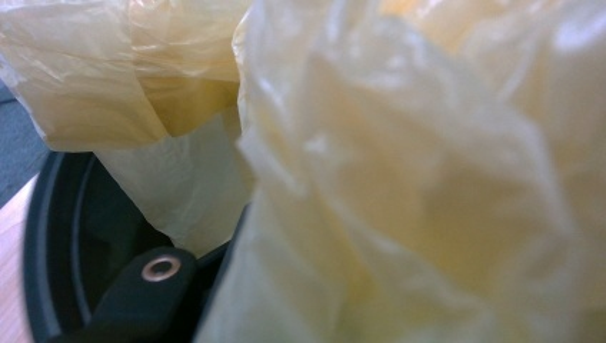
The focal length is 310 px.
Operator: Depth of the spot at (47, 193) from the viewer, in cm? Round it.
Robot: 12
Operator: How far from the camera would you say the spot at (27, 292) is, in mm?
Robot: 104
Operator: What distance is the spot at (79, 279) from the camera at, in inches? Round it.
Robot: 4
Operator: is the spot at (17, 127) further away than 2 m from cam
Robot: No
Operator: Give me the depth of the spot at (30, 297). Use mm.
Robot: 103
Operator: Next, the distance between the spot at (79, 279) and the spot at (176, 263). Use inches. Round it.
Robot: 3
